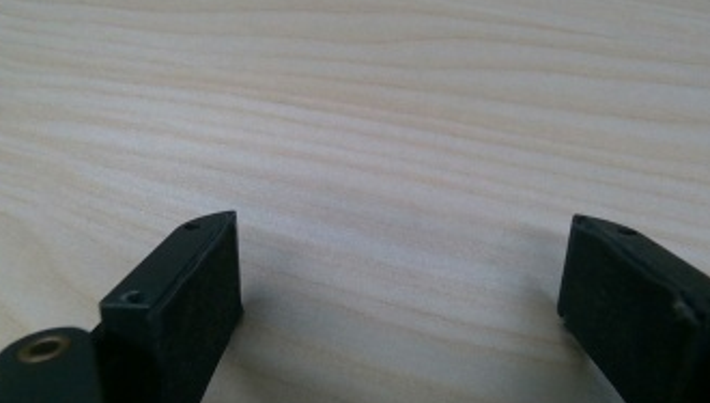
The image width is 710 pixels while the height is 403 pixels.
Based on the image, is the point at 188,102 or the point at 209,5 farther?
the point at 209,5

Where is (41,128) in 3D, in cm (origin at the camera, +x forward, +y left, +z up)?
(13.0, 8.8, 2.1)

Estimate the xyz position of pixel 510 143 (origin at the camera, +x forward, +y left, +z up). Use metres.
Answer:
(0.128, -0.043, 0.016)

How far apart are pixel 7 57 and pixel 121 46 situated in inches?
1.37

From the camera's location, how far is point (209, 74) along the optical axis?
141 mm

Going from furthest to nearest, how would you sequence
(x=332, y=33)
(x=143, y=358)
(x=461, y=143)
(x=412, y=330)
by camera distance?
(x=332, y=33), (x=461, y=143), (x=412, y=330), (x=143, y=358)

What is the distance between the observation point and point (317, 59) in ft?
0.473

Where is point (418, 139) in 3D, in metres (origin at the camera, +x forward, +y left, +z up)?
(0.129, -0.017, 0.017)

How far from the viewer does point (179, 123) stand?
5.16 inches

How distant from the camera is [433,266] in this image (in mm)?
109

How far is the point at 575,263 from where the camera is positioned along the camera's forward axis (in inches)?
3.33

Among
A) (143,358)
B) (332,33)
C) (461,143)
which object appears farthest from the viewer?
(332,33)

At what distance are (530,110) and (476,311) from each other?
6.3cm

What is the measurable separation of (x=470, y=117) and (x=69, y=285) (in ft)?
0.362

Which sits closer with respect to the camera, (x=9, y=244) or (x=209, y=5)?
(x=9, y=244)

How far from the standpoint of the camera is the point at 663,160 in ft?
0.410

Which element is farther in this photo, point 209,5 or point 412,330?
point 209,5

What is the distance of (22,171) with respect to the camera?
0.403ft

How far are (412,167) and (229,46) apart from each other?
71mm

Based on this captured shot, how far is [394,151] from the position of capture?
12.6 centimetres

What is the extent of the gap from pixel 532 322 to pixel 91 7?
16.6 centimetres

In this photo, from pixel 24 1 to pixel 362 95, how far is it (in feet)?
0.402

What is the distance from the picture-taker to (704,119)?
132mm
